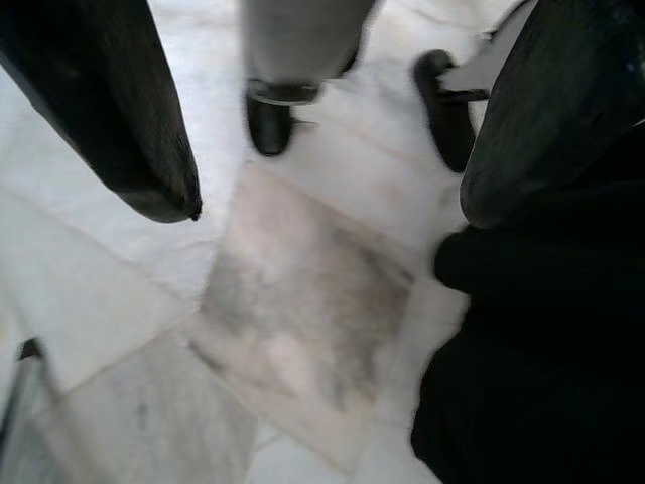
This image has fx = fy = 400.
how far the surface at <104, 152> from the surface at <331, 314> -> 21.6 inches
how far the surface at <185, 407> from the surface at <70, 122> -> 23.2 inches
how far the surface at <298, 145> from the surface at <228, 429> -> 16.9 inches
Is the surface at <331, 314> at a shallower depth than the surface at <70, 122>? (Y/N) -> N
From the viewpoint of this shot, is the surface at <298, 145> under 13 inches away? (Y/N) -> N
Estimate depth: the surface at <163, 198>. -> 3.1 inches
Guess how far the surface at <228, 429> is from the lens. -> 22.8 inches
